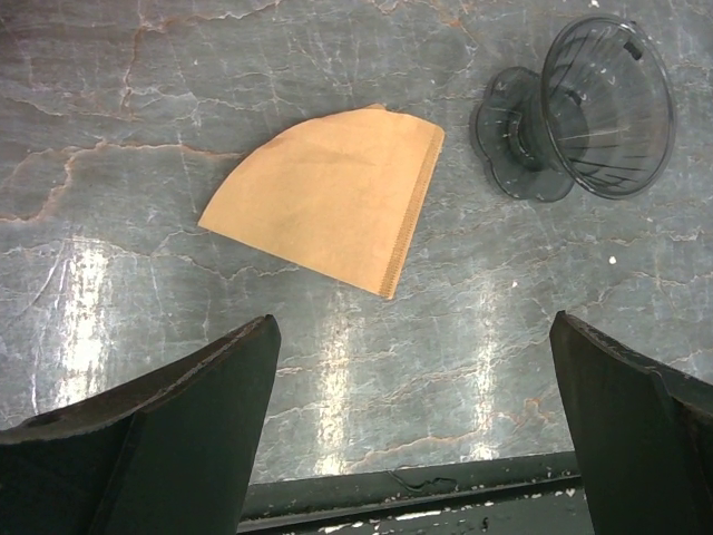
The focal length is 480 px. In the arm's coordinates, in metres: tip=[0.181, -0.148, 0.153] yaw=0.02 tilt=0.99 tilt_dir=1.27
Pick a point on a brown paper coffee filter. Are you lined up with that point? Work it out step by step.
Brown paper coffee filter: pixel (316, 201)
Where the gripper would land, going straight down: (308, 308)
Gap right in the image ≈ 0.003 m
Gap up in the image ≈ 0.061 m
Image right, in the arm's axes = (cos(yaw), sin(yaw)) = (cos(0.02), sin(0.02)) = (1.000, 0.020)
Image up, in the arm's axes = (-sin(yaw), cos(yaw)) = (-0.020, 1.000)
Move = gap right · image right + gap up · image up = 0.003 · (1.000, 0.020) + 0.061 · (-0.020, 1.000) = (0.002, 0.061) m
Target = tip + move = (0.181, -0.148) + (0.002, 0.061) = (0.183, -0.087) m
Distance to move = √(0.002² + 0.061²) = 0.061 m
Lined up (within 0.02 m)? 0.061 ≥ 0.02, so no
